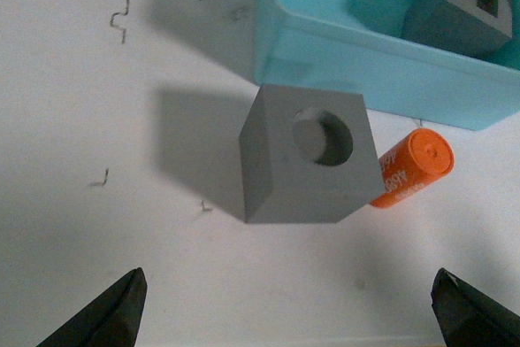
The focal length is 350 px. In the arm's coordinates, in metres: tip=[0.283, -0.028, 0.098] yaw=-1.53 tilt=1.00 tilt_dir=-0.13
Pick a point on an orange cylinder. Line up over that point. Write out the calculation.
Orange cylinder: pixel (422, 158)
Going straight down, the gripper lands at: (192, 331)
Offset right in the image ≈ 0.165 m
Offset up in the image ≈ 0.132 m
Image right, in the arm's axes = (cos(yaw), sin(yaw)) = (cos(-1.53), sin(-1.53)) = (0.041, -0.999)
Image up, in the arm's axes = (-sin(yaw), cos(yaw)) = (0.999, 0.041)
Move = offset right · image right + offset up · image up = 0.165 · (0.041, -0.999) + 0.132 · (0.999, 0.041) = (0.139, -0.159) m
New position = tip + move = (0.283, -0.028) + (0.139, -0.159) = (0.422, -0.187) m
Distance to move = √(0.139² + (-0.159)²) = 0.211 m
Lined up to begin with (within 0.02 m)? 0.211 ≥ 0.02, so no
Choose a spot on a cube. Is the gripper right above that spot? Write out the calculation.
Cube: pixel (309, 165)
Going straight down, the gripper lands at: (192, 331)
Offset right in the image ≈ 0.063 m
Offset up in the image ≈ 0.109 m
Image right, in the arm's axes = (cos(yaw), sin(yaw)) = (cos(-1.53), sin(-1.53)) = (0.041, -0.999)
Image up, in the arm's axes = (-sin(yaw), cos(yaw)) = (0.999, 0.041)
Move = offset right · image right + offset up · image up = 0.063 · (0.041, -0.999) + 0.109 · (0.999, 0.041) = (0.111, -0.058) m
New position = tip + move = (0.283, -0.028) + (0.111, -0.058) = (0.394, -0.086) m
Distance to move = √(0.111² + (-0.058)²) = 0.125 m
Lined up (within 0.02 m)? 0.125 ≥ 0.02, so no
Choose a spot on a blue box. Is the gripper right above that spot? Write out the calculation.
Blue box: pixel (327, 34)
Going straight down, the gripper lands at: (192, 331)
Offset right in the image ≈ 0.078 m
Offset up in the image ≈ 0.226 m
Image right, in the arm's axes = (cos(yaw), sin(yaw)) = (cos(-1.53), sin(-1.53)) = (0.041, -0.999)
Image up, in the arm's axes = (-sin(yaw), cos(yaw)) = (0.999, 0.041)
Move = offset right · image right + offset up · image up = 0.078 · (0.041, -0.999) + 0.226 · (0.999, 0.041) = (0.229, -0.069) m
New position = tip + move = (0.283, -0.028) + (0.229, -0.069) = (0.512, -0.097) m
Distance to move = √(0.229² + (-0.069)²) = 0.239 m
Lined up (within 0.02 m)? 0.239 ≥ 0.02, so no
